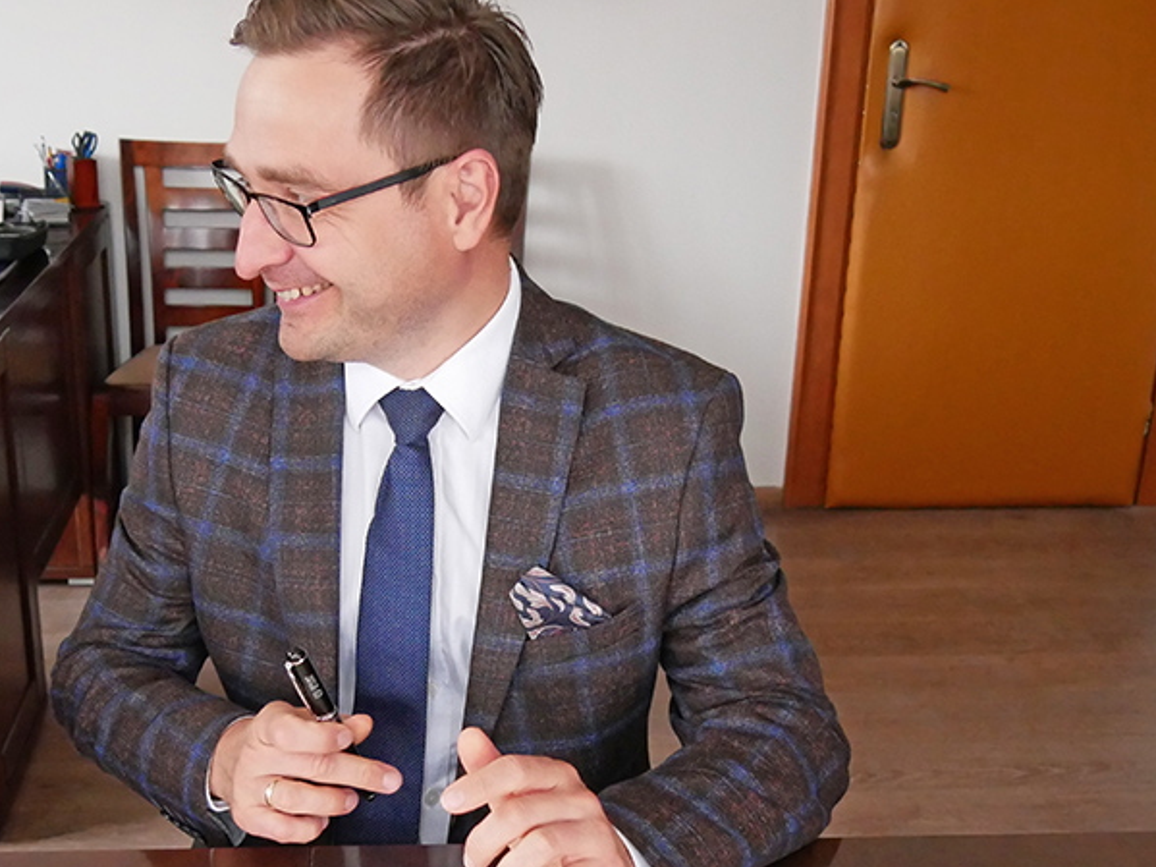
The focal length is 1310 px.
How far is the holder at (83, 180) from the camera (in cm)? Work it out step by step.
Opposite edges: (81, 157), (84, 210)
Physical size: about 12.3 cm
Size in pixels = sqrt((84 - 81)^2 + (210 - 157)^2) = 53 px
Distance from the camera = focal length * physical size / size in pixels = 1310 * 12.3 / 53 = 304.0 cm
